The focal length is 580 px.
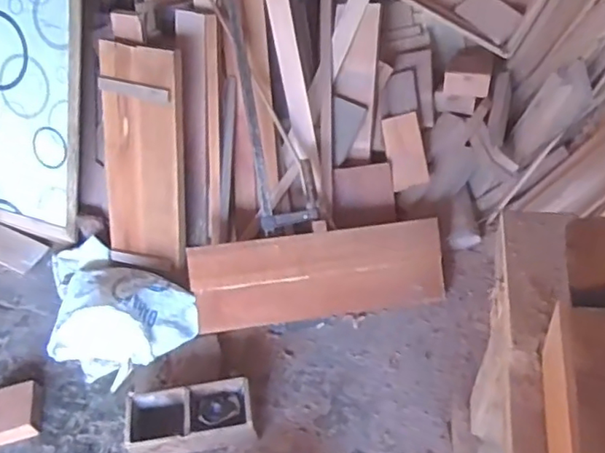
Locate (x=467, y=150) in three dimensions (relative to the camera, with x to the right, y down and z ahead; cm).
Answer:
(48.7, -22.5, 169.6)

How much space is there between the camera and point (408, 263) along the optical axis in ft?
5.102

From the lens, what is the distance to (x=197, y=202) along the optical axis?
67.46 inches

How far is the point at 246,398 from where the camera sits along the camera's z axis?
55.62 inches

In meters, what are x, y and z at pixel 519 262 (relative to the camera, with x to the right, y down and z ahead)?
(0.312, 0.052, 0.828)

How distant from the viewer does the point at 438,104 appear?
1702mm

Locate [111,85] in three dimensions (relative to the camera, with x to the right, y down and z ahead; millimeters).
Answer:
(-499, -368, 1499)

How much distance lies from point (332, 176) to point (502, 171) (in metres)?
0.479

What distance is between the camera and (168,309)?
156.1 cm

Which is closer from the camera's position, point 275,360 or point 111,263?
point 275,360

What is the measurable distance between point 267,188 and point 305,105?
0.878 ft

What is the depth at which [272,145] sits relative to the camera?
1642 millimetres

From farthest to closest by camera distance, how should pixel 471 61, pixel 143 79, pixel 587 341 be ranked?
pixel 471 61 → pixel 143 79 → pixel 587 341

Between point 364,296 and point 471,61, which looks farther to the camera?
point 471,61

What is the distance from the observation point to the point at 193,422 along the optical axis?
4.461 ft

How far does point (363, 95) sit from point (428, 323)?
26.24 inches

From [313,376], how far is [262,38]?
2.992ft

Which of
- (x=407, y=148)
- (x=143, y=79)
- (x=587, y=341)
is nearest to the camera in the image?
(x=587, y=341)

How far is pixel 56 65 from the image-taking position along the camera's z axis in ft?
5.587

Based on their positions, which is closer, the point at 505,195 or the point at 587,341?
the point at 587,341

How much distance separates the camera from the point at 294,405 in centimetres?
143.5

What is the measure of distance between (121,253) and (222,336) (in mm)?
420

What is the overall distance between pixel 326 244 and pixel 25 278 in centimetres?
95.4
